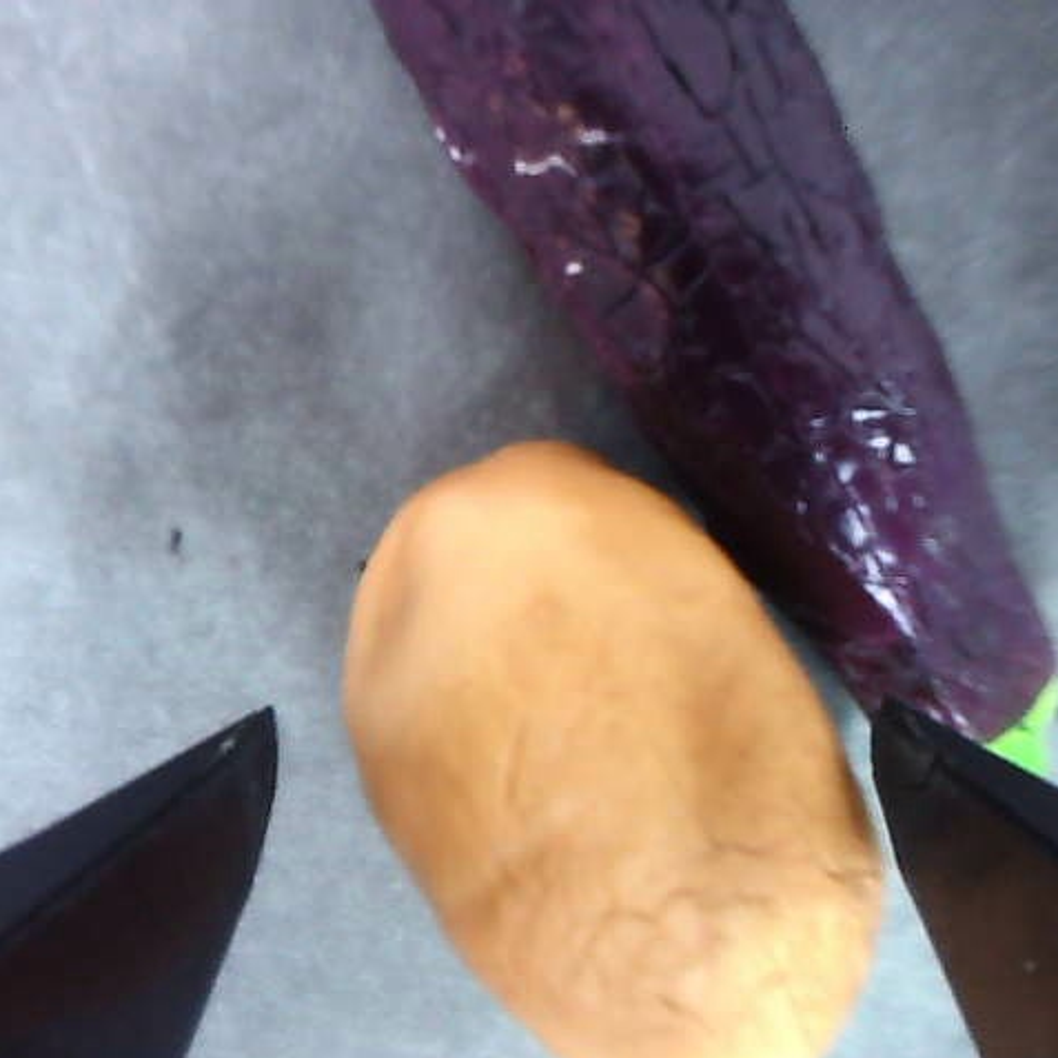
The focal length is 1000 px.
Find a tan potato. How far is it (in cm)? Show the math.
Pixel: (608, 777)
Edge pixels: (427, 891), (797, 667)
Span in pixels = √((797 − 427)² + (891 − 667)²) = 433 px
Actual span ≈ 5.3 cm
Depth = focal length × actual span ÷ span in pixels = 1000 × 5.3 ÷ 433 = 12.2 cm
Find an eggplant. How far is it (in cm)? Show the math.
Pixel: (657, 143)
Edge pixels: (633, 406), (893, 262)
Span in pixels = √((893 − 633)² + (406 − 262)²) = 297 px
Actual span ≈ 4.2 cm
Depth = focal length × actual span ÷ span in pixels = 1000 × 4.2 ÷ 297 = 14.1 cm
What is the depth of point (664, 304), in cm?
13.6
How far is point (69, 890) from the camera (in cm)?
8.6
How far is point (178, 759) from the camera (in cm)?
11.3
